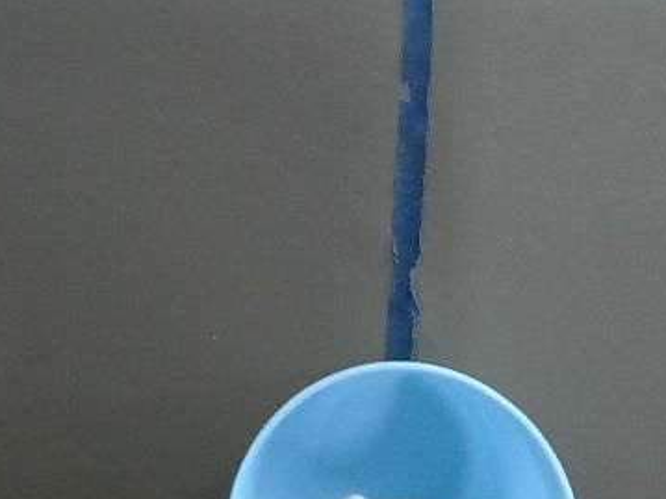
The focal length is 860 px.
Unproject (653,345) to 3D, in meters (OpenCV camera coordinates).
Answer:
(0.100, 0.030, 0.273)

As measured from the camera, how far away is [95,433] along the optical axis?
0.278 meters

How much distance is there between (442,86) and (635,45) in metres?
0.062

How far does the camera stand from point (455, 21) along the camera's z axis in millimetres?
275

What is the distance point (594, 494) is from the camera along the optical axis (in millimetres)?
273

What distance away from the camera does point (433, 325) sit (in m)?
0.275

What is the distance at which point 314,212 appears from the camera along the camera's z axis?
27.6 centimetres

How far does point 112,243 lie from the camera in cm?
27.8

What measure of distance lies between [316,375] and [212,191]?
68mm

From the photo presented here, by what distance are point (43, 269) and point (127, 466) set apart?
69mm

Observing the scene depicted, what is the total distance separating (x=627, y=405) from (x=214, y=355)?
5.12 inches

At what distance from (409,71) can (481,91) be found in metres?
0.024

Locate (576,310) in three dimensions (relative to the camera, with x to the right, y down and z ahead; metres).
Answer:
(0.076, 0.019, 0.273)

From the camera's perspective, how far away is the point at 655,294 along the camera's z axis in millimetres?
273

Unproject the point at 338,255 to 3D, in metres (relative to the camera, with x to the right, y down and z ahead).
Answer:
(0.002, 0.002, 0.276)

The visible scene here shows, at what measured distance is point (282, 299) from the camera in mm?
276

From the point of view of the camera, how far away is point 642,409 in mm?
273

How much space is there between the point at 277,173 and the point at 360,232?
0.033 meters
